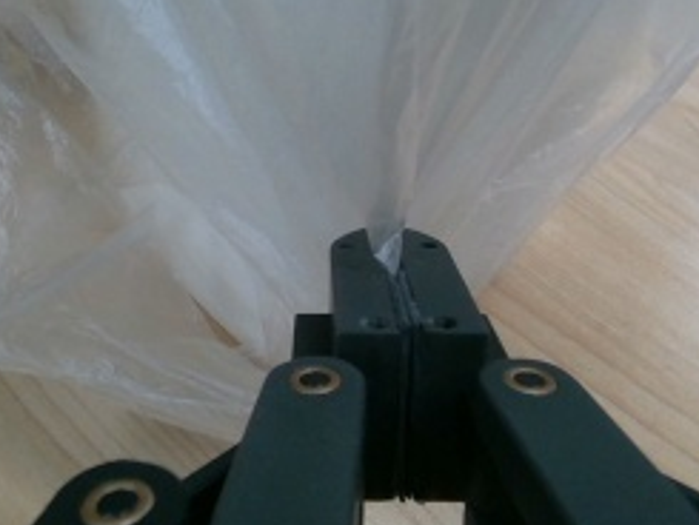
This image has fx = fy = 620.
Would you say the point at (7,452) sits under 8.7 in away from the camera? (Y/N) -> Y
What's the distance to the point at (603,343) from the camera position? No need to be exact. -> approx. 0.18 m
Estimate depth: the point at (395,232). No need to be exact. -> approx. 0.12 m
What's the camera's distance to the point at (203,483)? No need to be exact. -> approx. 0.06 m
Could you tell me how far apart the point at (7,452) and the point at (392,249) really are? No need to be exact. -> approx. 0.10 m
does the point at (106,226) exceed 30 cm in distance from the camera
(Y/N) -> N
